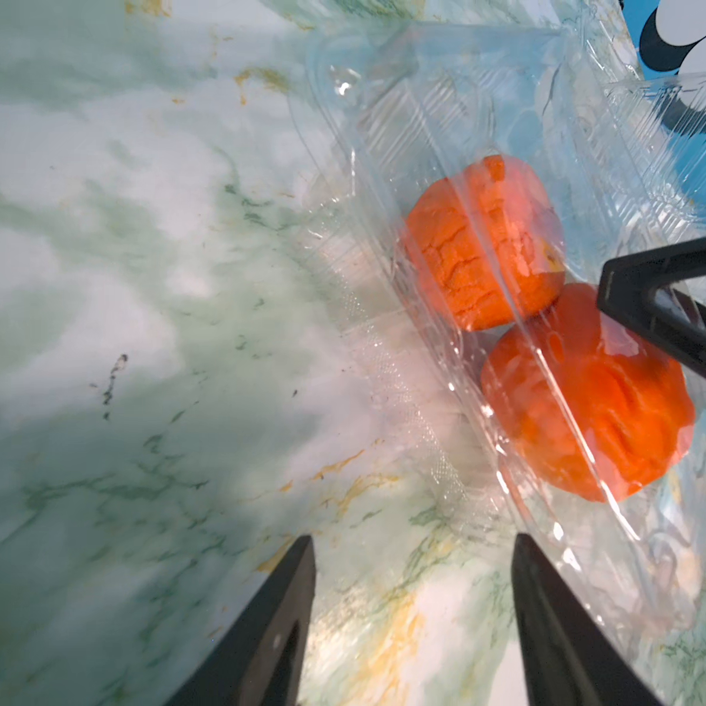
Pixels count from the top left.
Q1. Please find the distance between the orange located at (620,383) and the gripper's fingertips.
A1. It measures 8.4 cm.

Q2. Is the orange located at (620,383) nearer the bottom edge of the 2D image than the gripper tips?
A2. No.

